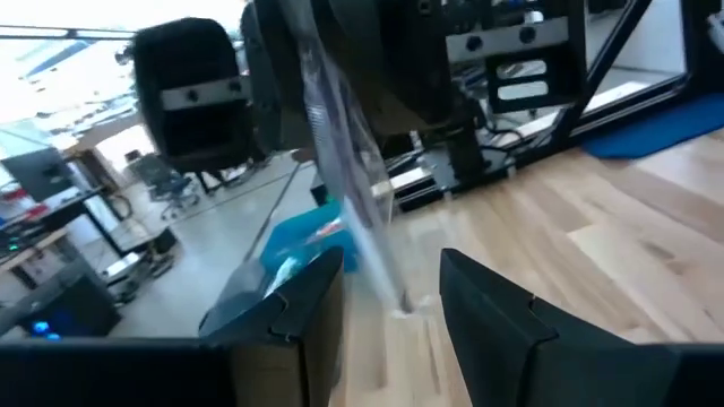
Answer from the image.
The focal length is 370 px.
(1) closer one? the spot at (458,185) / the spot at (2,200)
Answer in a sentence.
Solution: The spot at (458,185) is in front.
(2) distance camera the spot at (74,141)
Tell me briefly.
Solution: Depth: 4.06 metres.
(3) How much further from the lens than the spot at (516,277) is the spot at (149,302)? Tell me briefly.
Solution: 2.73 metres behind.
(4) depth of the spot at (203,22)
Tell me briefly.
Solution: Roughly 0.16 metres from the viewpoint.
